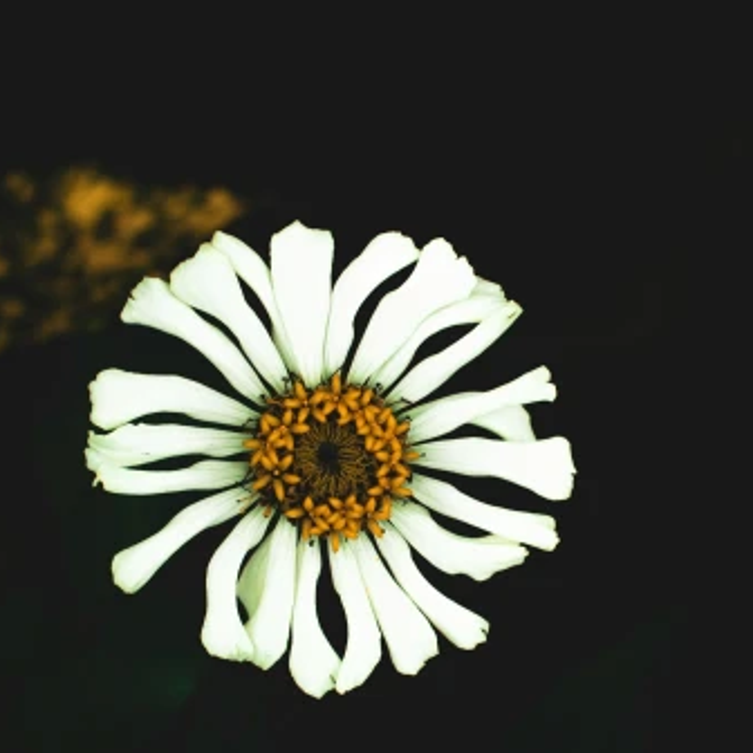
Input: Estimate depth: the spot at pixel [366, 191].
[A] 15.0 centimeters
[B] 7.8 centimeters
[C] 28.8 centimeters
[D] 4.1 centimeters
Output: [C]
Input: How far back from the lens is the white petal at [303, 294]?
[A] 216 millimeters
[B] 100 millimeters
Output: [A]
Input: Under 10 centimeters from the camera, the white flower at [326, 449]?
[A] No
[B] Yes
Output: [A]
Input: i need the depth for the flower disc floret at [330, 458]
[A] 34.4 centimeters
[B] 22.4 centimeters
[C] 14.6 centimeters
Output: [B]
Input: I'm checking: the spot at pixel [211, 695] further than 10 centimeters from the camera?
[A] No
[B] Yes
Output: [B]
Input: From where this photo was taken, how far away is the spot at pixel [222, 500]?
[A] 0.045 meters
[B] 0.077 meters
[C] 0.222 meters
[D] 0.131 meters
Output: [C]
